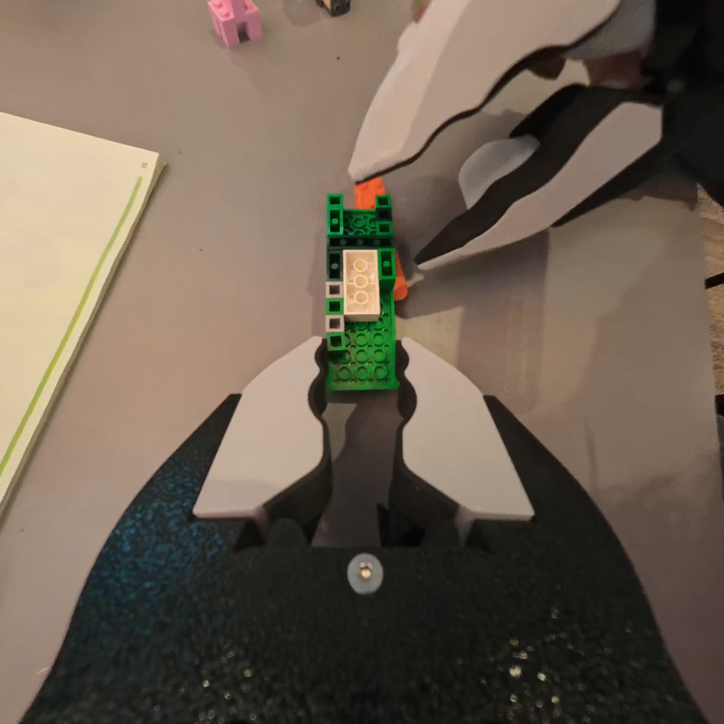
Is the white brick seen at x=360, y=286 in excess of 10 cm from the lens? Yep.
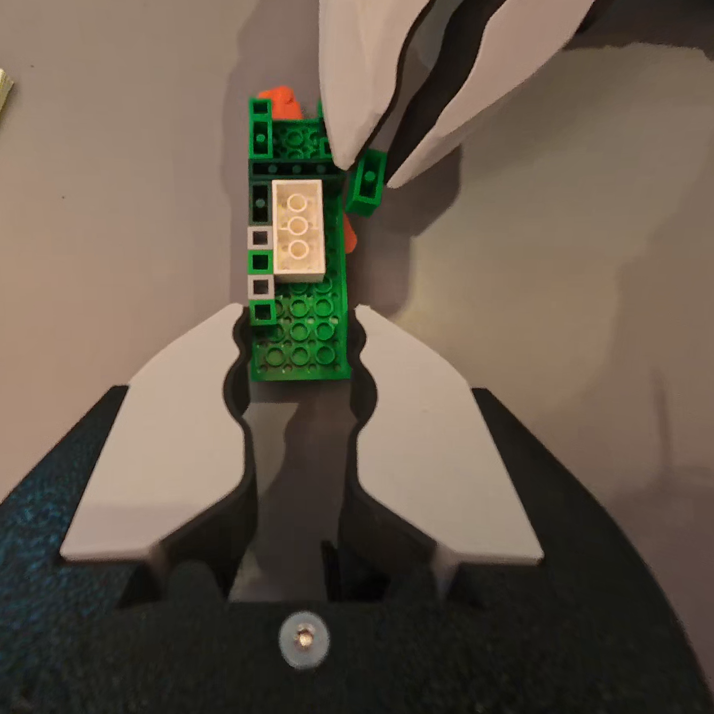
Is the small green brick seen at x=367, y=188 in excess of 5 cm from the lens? Yep.
